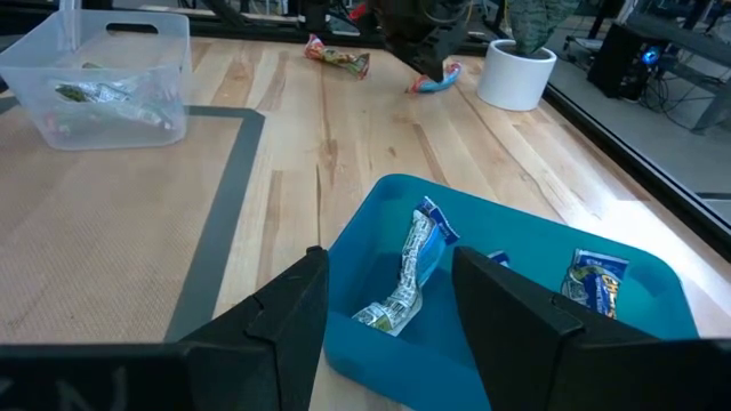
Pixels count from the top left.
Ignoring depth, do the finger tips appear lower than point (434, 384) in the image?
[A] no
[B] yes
A
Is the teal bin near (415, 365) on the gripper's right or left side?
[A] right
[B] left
A
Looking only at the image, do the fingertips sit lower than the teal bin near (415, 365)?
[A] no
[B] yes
A
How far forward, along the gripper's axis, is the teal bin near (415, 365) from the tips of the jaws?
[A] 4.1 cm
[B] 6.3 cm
A
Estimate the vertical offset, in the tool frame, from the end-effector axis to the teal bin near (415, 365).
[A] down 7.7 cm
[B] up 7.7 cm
A
